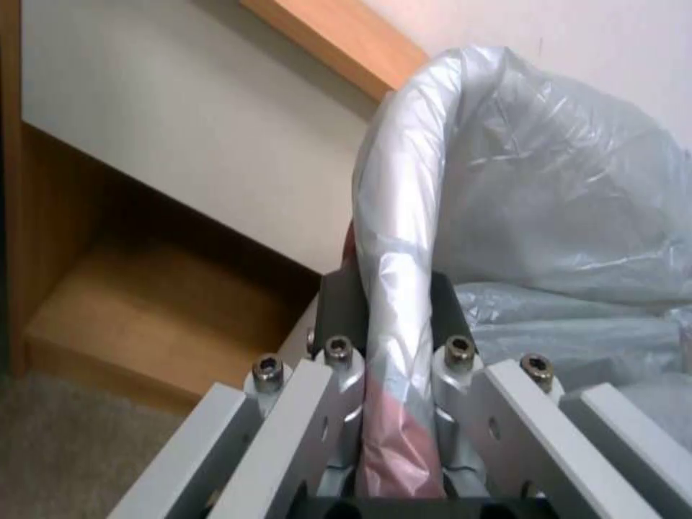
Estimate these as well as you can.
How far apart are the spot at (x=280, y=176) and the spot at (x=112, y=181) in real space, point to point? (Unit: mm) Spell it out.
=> three hundred fifty-three millimetres
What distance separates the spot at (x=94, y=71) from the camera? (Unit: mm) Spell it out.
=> two hundred sixty-eight millimetres
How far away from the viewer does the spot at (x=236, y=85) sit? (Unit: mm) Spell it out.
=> two hundred seventy-five millimetres
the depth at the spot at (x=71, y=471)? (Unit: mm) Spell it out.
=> four hundred six millimetres
